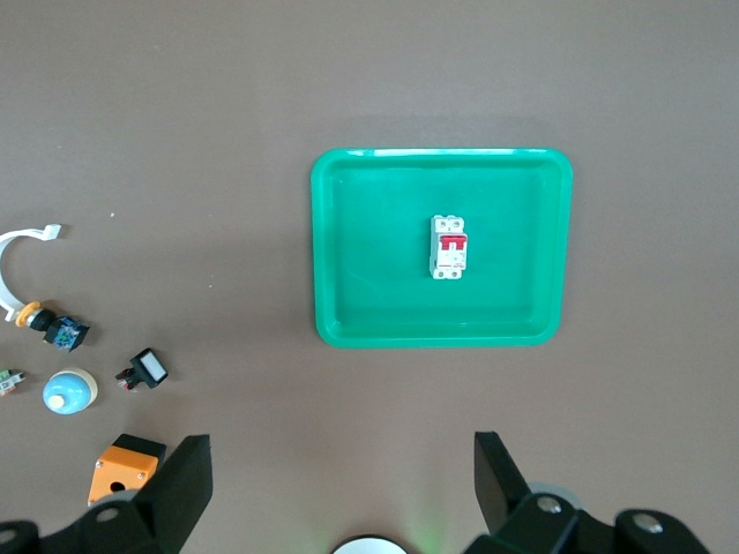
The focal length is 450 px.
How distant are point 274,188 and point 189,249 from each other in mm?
144

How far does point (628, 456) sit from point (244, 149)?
72.5 cm

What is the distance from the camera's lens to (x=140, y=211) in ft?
1.95

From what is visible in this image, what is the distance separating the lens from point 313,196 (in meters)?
0.57

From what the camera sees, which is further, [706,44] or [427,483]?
[427,483]

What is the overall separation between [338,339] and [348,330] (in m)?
0.02

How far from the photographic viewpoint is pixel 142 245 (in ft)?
1.98

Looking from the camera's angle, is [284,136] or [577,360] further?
[577,360]

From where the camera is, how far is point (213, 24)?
541mm

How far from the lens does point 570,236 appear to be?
23.85 inches

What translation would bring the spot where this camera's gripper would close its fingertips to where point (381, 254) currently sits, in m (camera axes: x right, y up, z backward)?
(0.024, 0.093, -0.447)

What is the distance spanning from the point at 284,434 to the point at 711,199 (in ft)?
2.25

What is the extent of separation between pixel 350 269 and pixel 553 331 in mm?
292

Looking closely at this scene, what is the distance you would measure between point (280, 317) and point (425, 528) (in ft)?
1.36

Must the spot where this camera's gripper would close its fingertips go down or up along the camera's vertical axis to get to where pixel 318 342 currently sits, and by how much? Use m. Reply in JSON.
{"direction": "down", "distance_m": 0.031}

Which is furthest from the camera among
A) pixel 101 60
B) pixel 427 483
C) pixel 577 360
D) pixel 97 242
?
pixel 427 483

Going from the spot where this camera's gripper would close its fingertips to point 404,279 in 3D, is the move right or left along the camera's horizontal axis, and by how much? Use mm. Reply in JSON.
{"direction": "right", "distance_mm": 56}

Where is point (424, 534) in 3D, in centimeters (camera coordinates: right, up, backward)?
(8.4, -41.4, -71.6)

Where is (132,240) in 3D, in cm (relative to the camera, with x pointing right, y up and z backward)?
(-32.5, 5.2, -60.2)

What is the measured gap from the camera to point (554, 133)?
0.57 m

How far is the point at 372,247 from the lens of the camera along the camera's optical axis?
0.61 meters

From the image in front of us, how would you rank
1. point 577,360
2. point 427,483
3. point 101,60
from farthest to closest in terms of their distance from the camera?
1. point 427,483
2. point 577,360
3. point 101,60

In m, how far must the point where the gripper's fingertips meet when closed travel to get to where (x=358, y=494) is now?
0.60

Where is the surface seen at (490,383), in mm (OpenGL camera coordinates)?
(173, -154, -655)

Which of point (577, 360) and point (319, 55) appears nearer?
point (319, 55)

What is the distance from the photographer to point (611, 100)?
1.857 feet

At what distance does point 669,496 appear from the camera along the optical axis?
70.5 cm
